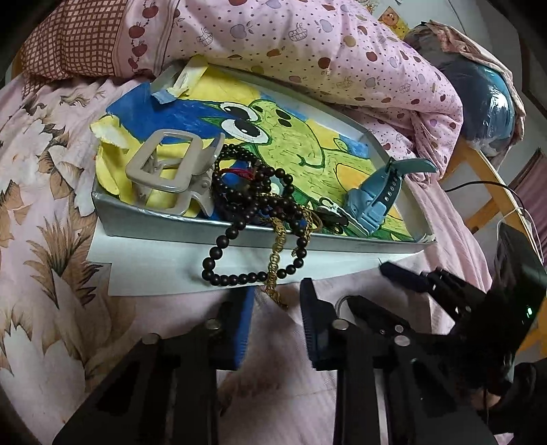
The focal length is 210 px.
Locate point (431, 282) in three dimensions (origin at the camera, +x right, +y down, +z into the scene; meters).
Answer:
(0.148, 0.049, 0.153)

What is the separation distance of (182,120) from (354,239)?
7.40 inches

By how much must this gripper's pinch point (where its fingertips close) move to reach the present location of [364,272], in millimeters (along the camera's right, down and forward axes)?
(81, 3, 42)

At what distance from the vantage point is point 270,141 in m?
0.216

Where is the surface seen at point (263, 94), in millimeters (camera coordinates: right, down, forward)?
(-16, -199, 259)

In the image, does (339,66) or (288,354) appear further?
(339,66)

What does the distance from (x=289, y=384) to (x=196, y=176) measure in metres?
0.124

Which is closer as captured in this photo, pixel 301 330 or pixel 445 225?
pixel 301 330

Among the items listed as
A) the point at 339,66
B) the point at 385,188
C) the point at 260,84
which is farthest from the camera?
the point at 260,84

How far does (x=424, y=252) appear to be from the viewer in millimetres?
258

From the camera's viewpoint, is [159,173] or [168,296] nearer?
[168,296]

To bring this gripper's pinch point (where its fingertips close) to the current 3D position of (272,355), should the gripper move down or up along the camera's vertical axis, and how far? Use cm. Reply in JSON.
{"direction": "down", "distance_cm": 3.2}

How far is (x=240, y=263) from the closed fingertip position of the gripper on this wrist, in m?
0.026

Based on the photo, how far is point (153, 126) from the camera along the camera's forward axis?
14.4 centimetres

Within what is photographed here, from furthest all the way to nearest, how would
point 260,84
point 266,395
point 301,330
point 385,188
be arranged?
point 260,84 > point 385,188 > point 301,330 > point 266,395

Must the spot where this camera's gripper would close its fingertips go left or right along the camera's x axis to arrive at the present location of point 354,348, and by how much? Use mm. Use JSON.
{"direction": "right", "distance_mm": 30}

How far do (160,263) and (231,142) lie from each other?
13.4 centimetres

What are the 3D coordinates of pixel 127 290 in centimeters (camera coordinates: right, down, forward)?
(-7.5, 3.0, 8.5)

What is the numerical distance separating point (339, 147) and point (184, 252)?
280 millimetres

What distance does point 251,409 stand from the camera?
76mm

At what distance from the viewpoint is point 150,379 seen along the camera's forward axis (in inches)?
1.81

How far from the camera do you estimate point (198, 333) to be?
0.238ft

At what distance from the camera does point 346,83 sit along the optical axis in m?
0.229

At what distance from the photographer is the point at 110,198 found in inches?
2.96

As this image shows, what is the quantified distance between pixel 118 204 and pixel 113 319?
0.183ft

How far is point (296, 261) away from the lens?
0.384 ft

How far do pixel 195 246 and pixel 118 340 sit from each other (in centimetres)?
7.0
